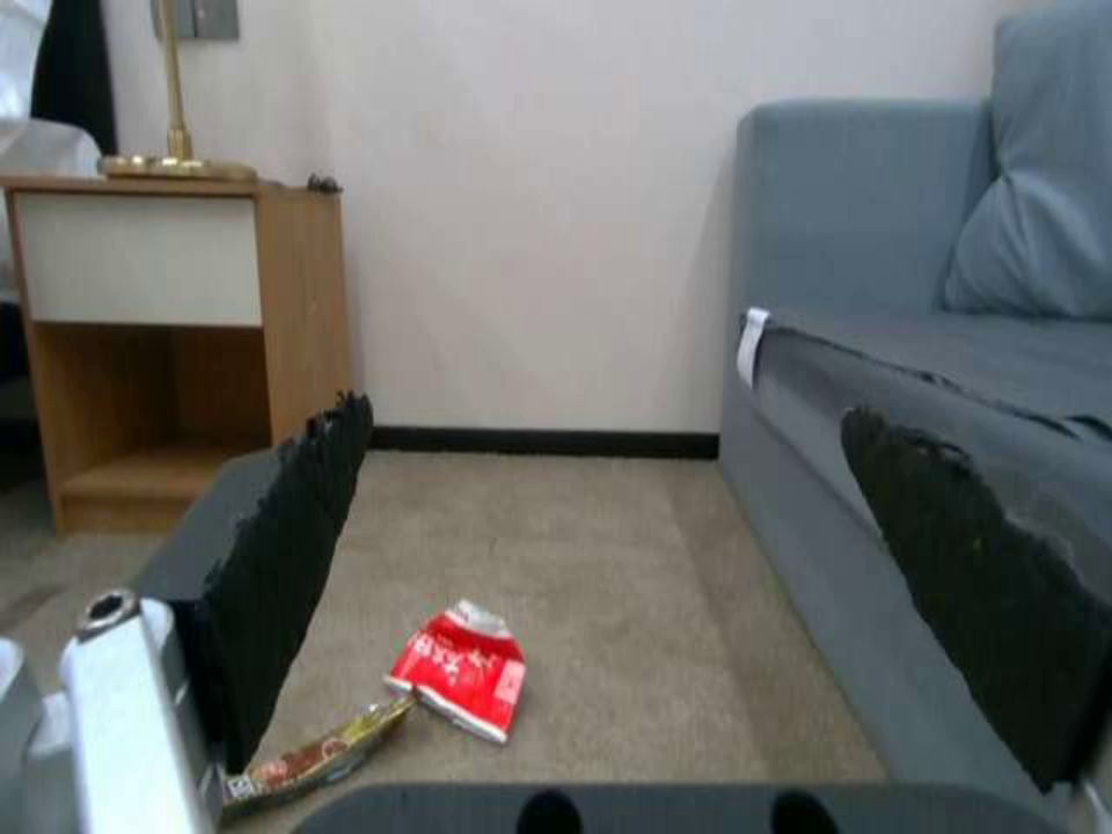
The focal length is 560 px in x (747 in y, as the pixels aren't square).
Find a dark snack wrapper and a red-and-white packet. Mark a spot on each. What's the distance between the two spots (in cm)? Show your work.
Dark snack wrapper: at (313, 753), depth ≈ 54.9 cm
Red-and-white packet: at (458, 671), depth ≈ 63.7 cm
Offset across the image ≈ 13.2 cm
Depth offset = 63.7 − 54.9 = 8.8 cm
Distance = √(offset across the image² + depth offset²) = √(13.2² + 8.8²) = 15.9 cm
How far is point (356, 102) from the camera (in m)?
1.184
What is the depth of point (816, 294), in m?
1.039
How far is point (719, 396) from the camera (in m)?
1.277
